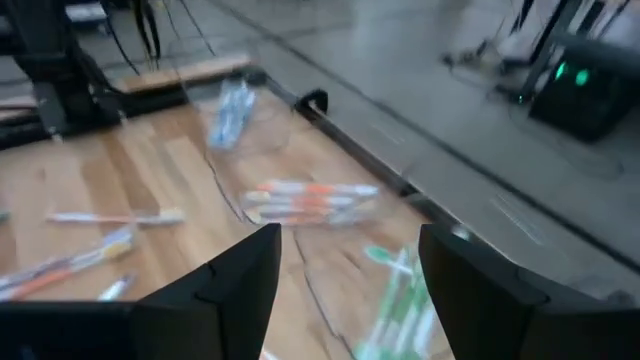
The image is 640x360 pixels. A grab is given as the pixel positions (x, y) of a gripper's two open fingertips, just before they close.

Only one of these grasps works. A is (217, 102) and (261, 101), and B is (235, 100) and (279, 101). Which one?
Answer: A

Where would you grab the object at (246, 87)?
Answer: [[218, 102], [259, 102]]

